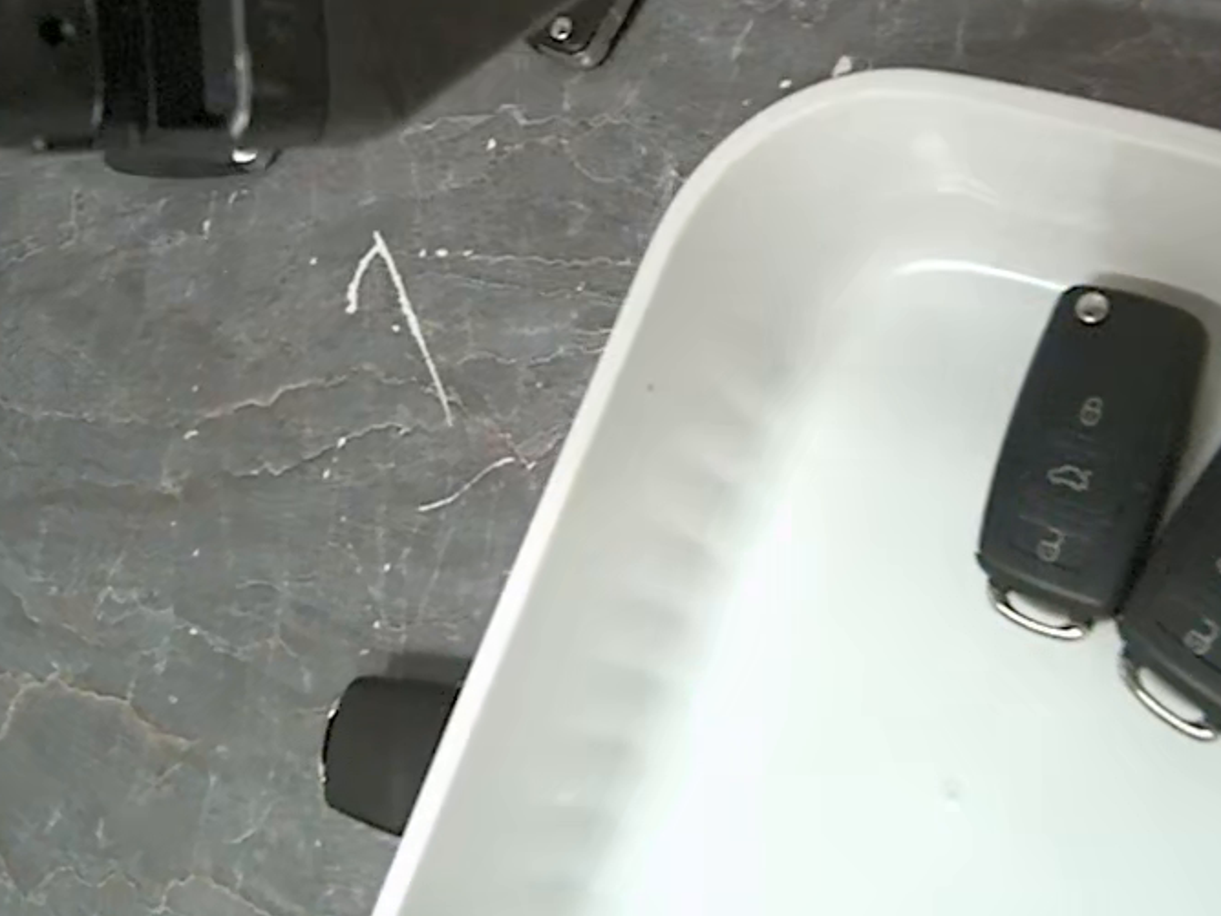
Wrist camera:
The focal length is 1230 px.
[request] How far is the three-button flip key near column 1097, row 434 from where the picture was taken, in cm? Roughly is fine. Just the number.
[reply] 25
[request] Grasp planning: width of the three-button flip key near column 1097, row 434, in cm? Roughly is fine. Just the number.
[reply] 3
